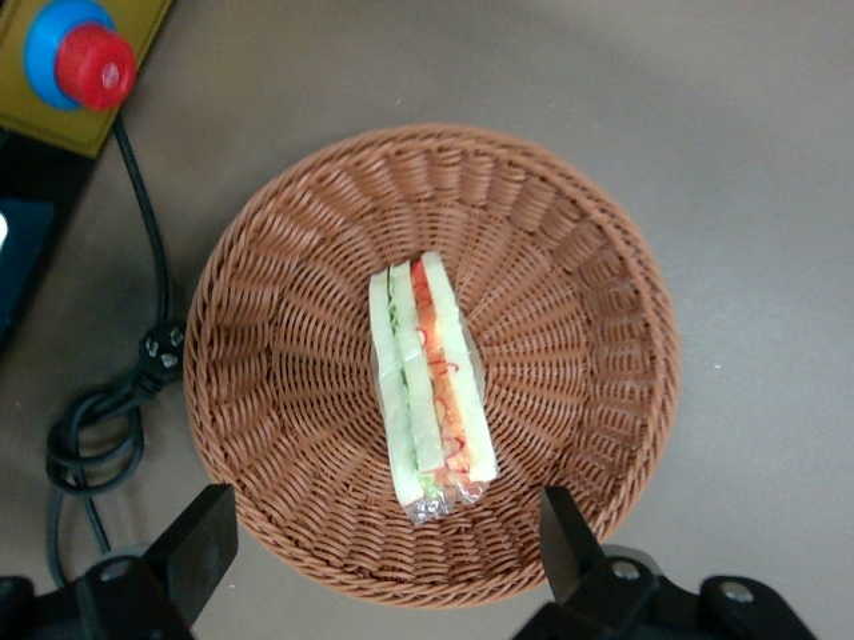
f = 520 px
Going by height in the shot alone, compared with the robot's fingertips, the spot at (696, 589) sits lower.
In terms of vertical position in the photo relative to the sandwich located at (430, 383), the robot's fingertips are further down.
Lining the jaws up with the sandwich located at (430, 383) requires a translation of 0.013 m to the right and 0.007 m up.
